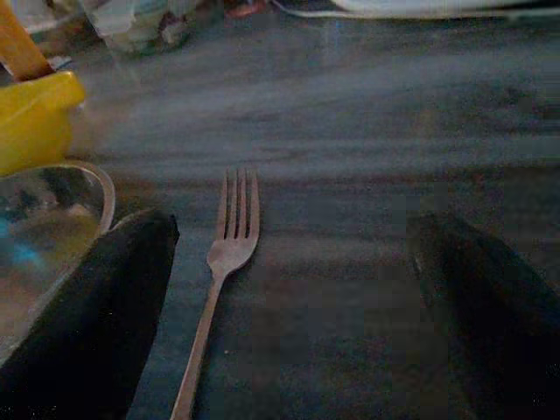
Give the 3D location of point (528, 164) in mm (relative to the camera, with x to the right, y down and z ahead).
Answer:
(109, -17, 151)

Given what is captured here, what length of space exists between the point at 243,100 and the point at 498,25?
0.622 ft

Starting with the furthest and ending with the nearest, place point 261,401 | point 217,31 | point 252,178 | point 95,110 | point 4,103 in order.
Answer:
1. point 217,31
2. point 95,110
3. point 4,103
4. point 252,178
5. point 261,401

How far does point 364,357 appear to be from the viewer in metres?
0.110

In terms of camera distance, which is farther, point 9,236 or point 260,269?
point 9,236

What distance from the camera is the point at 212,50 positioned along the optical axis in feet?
1.256

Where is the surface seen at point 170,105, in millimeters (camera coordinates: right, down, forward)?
(-93, -85, 301)

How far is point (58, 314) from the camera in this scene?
5.8 centimetres

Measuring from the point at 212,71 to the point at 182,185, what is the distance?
0.579 ft

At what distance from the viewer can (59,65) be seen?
49.8 cm

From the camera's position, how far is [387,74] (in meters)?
0.236

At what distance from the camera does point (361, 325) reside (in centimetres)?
11.8

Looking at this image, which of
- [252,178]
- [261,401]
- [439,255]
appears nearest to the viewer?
[439,255]

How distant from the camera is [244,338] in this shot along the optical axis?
0.124 meters

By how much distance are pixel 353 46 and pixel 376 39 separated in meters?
0.019

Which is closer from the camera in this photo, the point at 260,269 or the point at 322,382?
the point at 322,382

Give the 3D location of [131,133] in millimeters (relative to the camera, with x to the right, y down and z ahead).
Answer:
(-117, -56, 279)

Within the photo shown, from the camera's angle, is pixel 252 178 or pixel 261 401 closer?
pixel 261 401

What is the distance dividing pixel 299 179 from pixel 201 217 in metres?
0.053

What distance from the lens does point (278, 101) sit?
25.0 cm

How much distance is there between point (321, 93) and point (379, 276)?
153mm

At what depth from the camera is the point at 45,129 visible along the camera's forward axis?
0.231 meters

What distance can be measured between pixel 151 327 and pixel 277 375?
0.053m
